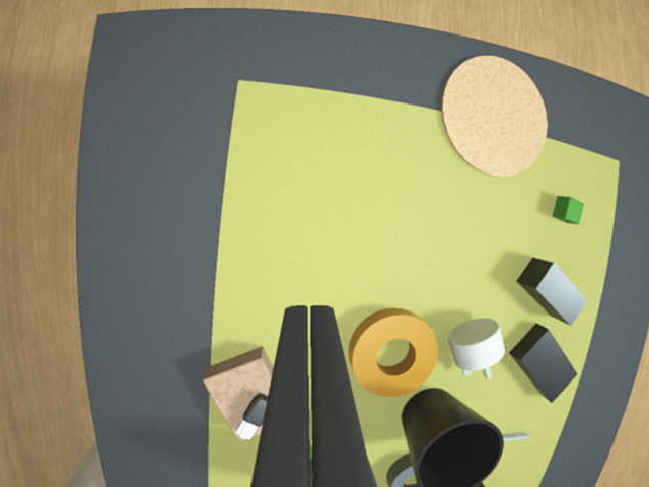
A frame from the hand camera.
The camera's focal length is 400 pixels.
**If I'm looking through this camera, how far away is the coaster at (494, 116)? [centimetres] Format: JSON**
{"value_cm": 30.0}

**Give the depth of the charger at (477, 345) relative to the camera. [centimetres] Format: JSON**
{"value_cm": 28.0}

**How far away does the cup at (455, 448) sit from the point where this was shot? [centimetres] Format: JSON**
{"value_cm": 30.1}

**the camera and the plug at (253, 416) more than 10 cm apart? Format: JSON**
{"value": true}

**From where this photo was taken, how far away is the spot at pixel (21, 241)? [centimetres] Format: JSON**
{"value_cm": 84.7}

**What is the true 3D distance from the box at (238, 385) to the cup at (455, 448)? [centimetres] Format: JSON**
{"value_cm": 19.2}

